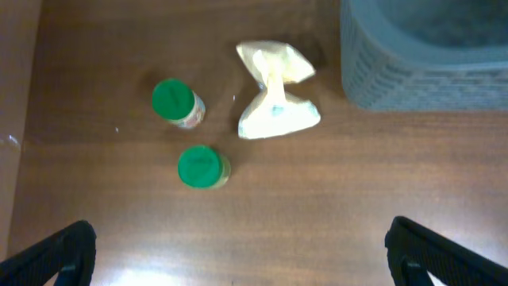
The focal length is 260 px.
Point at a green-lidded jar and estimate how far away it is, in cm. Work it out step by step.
Position in the image: (178, 106)
Edges: (155, 87), (201, 120)
Size in the image = sqrt((201 - 155)^2 + (120 - 87)^2) = 57 px
Actual size ≈ 9.6 cm
Depth = focal length * actual size / size in the image = 260 * 9.6 / 57 = 43.8 cm
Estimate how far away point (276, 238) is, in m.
0.438
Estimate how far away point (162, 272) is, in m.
0.456
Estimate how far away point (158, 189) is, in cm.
48.1
